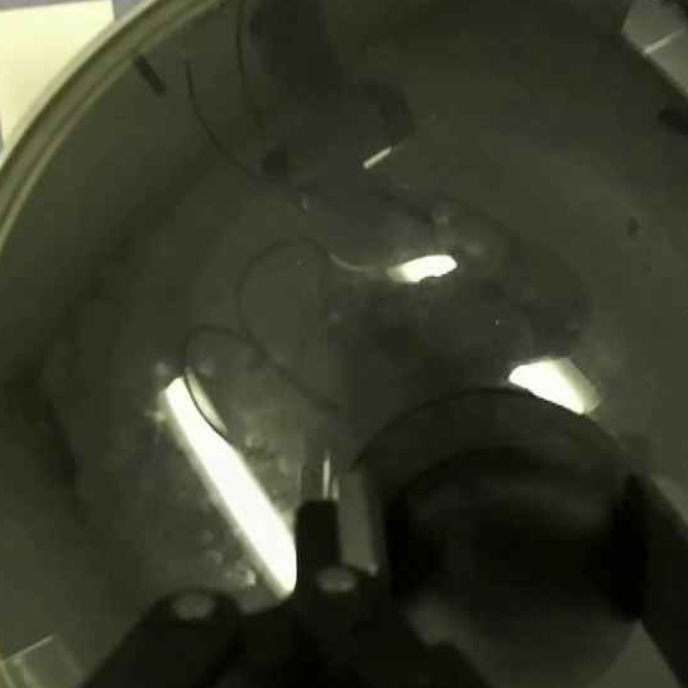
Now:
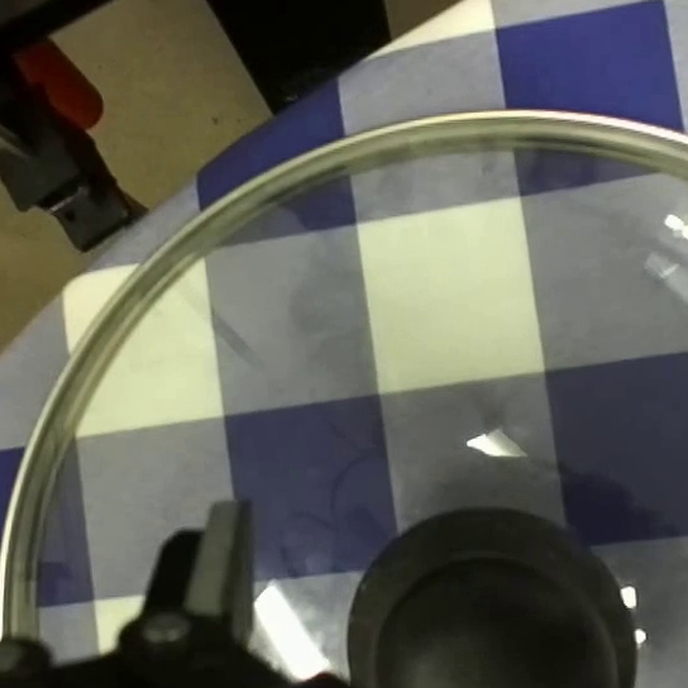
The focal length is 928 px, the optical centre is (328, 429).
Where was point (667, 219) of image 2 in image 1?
out of view
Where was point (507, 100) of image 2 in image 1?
out of view
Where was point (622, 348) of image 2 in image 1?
out of view
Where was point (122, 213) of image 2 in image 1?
out of view
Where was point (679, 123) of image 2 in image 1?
out of view
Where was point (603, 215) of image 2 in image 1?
out of view
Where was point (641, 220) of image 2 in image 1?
out of view
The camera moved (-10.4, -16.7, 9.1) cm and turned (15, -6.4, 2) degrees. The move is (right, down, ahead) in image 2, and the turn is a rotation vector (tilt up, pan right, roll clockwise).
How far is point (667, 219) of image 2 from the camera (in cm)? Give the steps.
Same point in image 1: out of view, so can't triangulate
Estimated depth ≈ 22.1 cm
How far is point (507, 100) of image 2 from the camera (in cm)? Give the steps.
Same point in image 1: out of view, so can't triangulate
Estimated depth ≈ 22.8 cm
